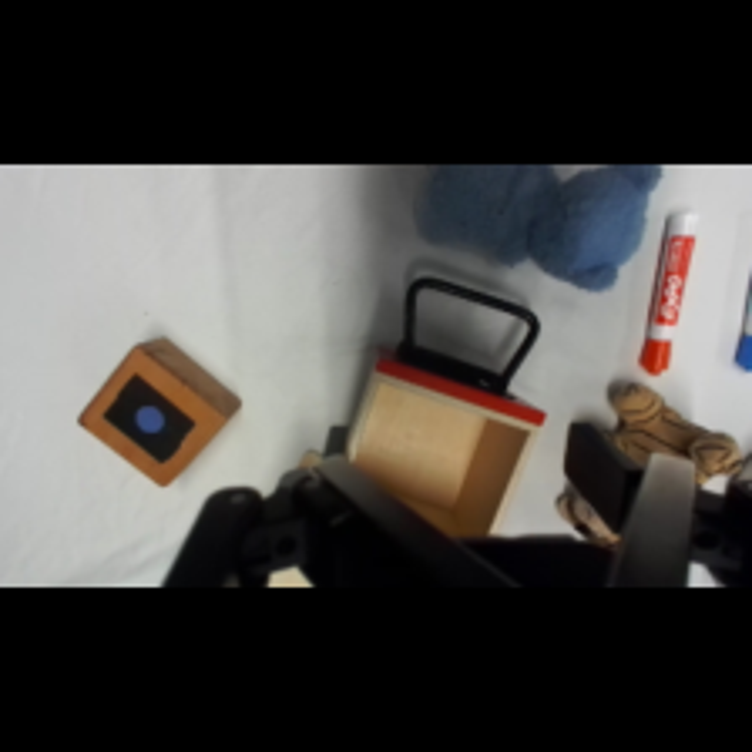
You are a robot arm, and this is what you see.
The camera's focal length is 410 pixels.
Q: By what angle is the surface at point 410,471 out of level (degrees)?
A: 3
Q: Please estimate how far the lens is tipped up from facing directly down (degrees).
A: 13
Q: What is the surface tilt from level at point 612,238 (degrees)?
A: 21
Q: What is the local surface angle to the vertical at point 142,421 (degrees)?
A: 90
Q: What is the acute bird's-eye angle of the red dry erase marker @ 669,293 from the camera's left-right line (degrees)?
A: 89
